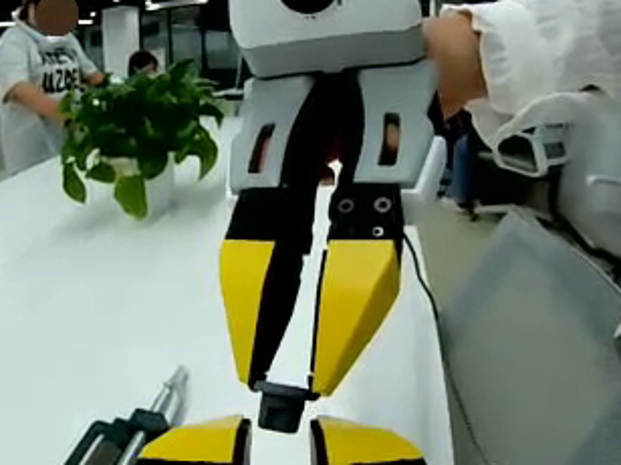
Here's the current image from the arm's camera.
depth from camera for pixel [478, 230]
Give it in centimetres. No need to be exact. Roughly 257 cm from the viewpoint.
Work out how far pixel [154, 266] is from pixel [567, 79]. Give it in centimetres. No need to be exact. Roughly 59 cm.
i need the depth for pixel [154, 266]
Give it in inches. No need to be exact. Approximately 25 in.
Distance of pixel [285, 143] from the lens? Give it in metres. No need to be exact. 0.16 m, roughly.
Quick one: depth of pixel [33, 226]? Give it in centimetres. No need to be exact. About 76 cm from the camera.
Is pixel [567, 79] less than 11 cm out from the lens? No.
